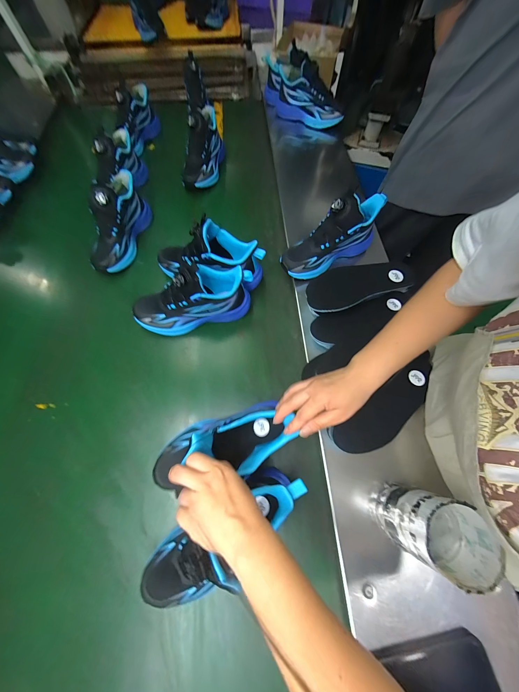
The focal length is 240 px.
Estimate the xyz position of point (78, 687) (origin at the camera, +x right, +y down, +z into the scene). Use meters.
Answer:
(-0.240, 0.453, 0.313)

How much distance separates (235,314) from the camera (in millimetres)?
508

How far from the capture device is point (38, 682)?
0.315 metres

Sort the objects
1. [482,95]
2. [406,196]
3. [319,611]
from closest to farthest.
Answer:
[319,611]
[482,95]
[406,196]

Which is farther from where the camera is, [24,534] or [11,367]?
[11,367]

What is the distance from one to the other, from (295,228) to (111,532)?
59.26 inches

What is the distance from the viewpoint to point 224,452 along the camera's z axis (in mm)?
404

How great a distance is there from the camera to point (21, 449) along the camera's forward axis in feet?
1.450

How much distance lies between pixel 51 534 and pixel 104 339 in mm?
342

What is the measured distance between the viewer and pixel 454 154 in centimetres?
56.1

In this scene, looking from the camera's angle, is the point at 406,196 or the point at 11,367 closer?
the point at 11,367

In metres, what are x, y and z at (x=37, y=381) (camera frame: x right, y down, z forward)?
(-0.458, 0.072, 0.486)

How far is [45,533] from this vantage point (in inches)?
15.01

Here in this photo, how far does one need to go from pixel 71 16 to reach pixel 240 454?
7.602ft

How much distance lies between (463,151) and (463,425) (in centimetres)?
68.5

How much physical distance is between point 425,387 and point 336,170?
1112 mm

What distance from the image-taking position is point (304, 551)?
1.219ft

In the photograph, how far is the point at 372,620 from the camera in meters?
0.323

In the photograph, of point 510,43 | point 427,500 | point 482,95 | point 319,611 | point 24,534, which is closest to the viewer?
point 319,611

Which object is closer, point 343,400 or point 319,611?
point 319,611

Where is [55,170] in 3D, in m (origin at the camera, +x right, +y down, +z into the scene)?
(-0.721, -0.621, 0.834)

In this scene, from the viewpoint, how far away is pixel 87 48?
112.0 centimetres

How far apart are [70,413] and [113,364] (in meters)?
0.119
